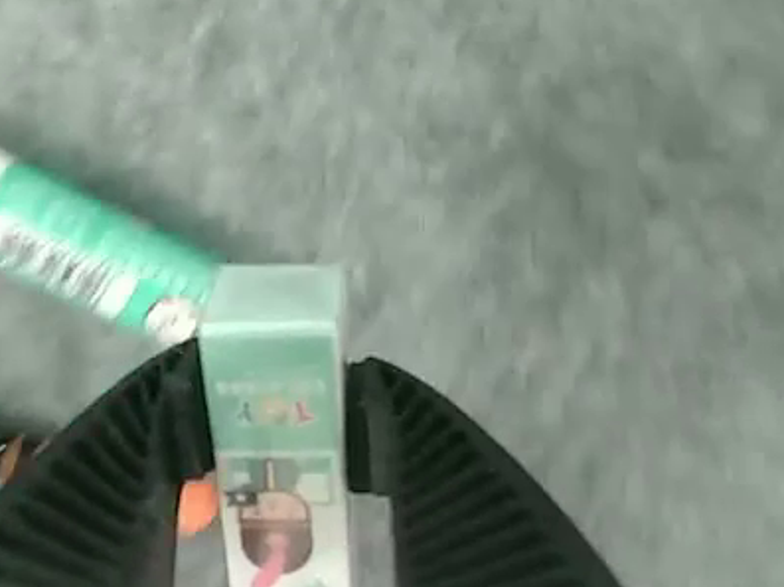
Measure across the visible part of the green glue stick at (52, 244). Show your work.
Physical size ≈ 1.9 cm
Endpoints: (33, 284), (80, 190)
Size in pixels = √((80 − 33)² + (284 − 190)²) = 105 px
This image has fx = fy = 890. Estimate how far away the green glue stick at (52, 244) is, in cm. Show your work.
Distance from the camera = focal length × physical size ÷ size in pixels = 890 × 1.9 ÷ 105 = 16.1 cm
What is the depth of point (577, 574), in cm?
8.6
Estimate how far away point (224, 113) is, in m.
0.174
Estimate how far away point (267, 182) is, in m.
0.180
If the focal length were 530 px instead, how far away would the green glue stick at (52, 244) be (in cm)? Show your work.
Distance from the camera = focal length × physical size ÷ size in pixels = 530 × 1.9 ÷ 105 = 9.6 cm
